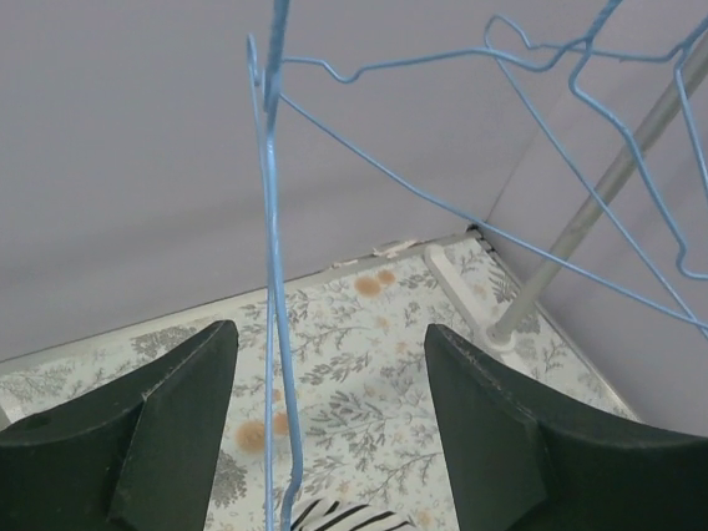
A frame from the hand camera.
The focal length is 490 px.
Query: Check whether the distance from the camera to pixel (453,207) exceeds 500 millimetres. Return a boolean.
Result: True
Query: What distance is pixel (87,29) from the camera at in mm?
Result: Approx. 370 millimetres
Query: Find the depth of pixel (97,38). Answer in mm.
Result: Approx. 378 millimetres
